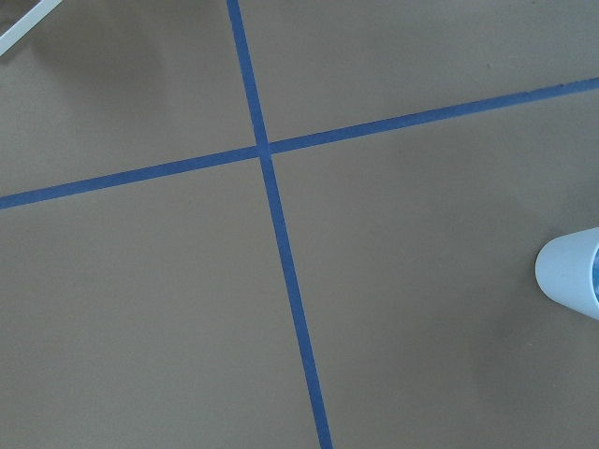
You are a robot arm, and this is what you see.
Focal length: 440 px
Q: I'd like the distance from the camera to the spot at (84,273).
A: 358 mm
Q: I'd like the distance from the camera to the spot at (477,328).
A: 369 mm
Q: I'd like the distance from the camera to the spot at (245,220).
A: 364 mm
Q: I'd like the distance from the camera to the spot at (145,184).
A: 362 mm
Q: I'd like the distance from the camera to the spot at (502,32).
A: 377 mm
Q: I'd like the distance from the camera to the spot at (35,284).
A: 356 mm
